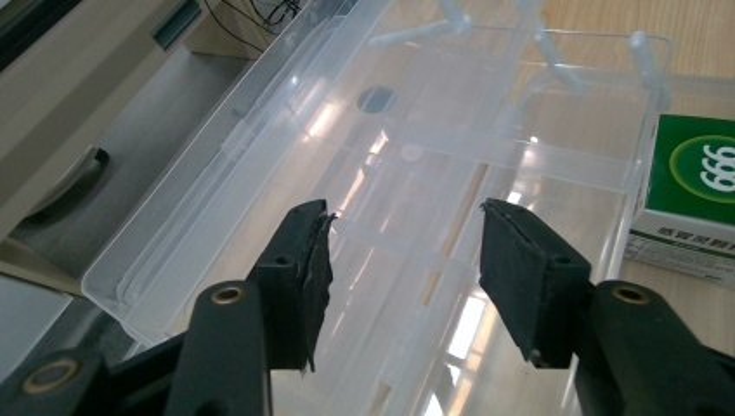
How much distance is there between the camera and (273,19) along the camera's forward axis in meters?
1.641

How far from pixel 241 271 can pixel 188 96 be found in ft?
5.031

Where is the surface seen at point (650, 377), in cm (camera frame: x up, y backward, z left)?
(-2.2, -4.9, -3.7)

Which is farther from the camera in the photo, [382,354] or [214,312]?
[382,354]

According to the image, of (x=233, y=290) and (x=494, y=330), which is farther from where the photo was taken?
(x=494, y=330)

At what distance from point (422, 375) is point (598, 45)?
1.328 feet

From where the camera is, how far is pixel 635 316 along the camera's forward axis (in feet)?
0.199

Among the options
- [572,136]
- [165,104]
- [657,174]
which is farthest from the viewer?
[165,104]

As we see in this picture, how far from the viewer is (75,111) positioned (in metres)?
1.076

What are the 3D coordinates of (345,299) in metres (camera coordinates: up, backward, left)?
(-0.088, -0.360, 0.021)

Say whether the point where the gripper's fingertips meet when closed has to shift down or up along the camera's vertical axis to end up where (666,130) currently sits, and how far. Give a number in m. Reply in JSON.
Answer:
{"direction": "up", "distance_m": 0.062}

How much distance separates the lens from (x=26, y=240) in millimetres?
1481

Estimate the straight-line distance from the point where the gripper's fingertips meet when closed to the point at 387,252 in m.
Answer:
0.260

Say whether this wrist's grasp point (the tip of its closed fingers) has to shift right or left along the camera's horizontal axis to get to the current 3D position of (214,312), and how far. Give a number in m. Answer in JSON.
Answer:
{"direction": "left", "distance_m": 0.035}

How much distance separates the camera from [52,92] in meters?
1.022

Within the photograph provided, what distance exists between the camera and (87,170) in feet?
5.235

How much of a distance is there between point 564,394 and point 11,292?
1368mm

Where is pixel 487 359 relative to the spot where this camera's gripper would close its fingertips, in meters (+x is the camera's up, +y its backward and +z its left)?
(-0.113, -0.184, -0.085)

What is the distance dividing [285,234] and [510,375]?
0.882 ft

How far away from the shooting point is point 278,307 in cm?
7.4

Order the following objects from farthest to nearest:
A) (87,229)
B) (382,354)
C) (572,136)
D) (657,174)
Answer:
(87,229) → (572,136) → (382,354) → (657,174)

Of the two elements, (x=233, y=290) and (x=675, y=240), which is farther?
(x=675, y=240)

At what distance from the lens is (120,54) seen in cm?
113.9

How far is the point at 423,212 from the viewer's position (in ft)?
1.252

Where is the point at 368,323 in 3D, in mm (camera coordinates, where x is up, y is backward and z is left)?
(-105, -341, 0)

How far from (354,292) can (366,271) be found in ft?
0.076

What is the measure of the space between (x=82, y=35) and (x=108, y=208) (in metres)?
0.658
